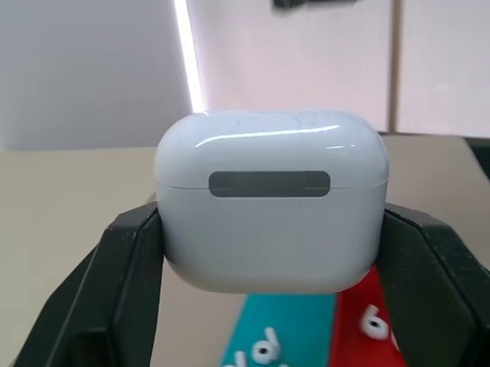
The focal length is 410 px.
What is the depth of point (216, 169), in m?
0.084
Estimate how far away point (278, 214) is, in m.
0.087
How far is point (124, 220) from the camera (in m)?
0.089
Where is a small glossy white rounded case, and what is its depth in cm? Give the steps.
Location: (271, 197)
Edge pixels: (158, 202), (384, 202)
Size in the image = 384 - 158 = 226 px
Actual size ≈ 4.8 cm
Depth = focal length × actual size / size in the image = 410 × 4.8 / 226 = 8.7 cm
